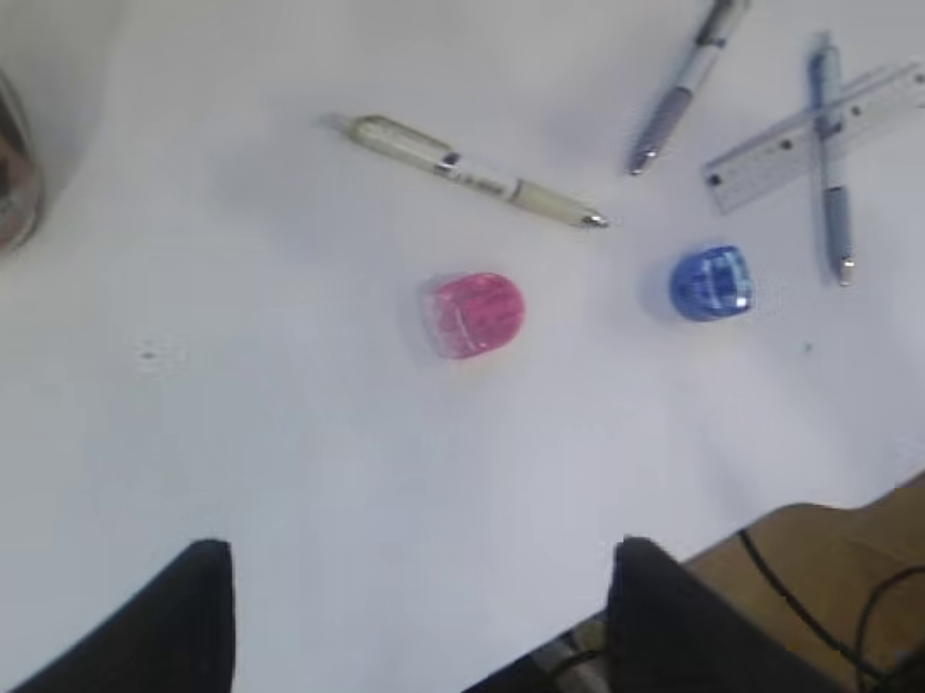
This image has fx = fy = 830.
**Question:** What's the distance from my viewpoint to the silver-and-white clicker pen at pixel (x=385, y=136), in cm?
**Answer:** ~38.5 centimetres.

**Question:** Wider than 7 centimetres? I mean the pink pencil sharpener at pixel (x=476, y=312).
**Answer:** No.

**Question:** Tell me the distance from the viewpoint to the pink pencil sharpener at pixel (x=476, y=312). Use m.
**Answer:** ~0.384 metres.

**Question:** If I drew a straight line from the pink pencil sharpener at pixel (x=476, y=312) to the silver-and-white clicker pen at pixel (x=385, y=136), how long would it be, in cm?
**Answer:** ~9.2 centimetres.

